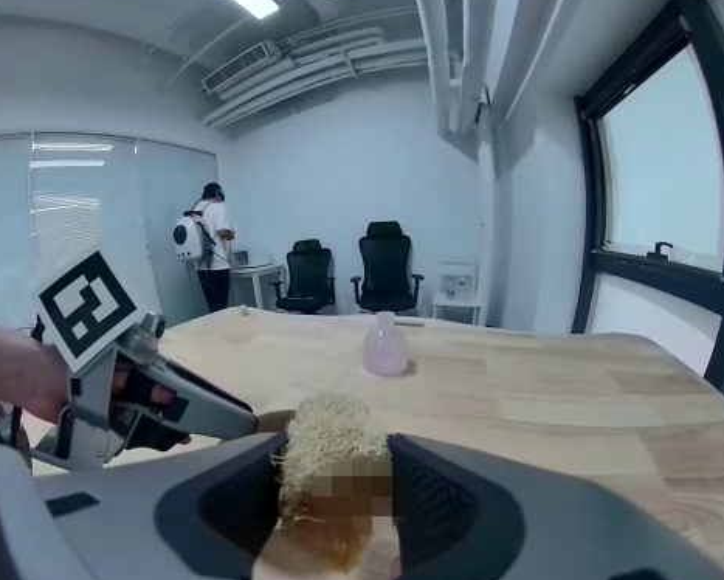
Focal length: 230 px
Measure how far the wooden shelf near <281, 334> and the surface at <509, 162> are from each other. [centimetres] no wooden shelf in view
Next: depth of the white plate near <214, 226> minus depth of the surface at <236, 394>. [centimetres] no white plate in this image
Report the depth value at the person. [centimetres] 193 centimetres
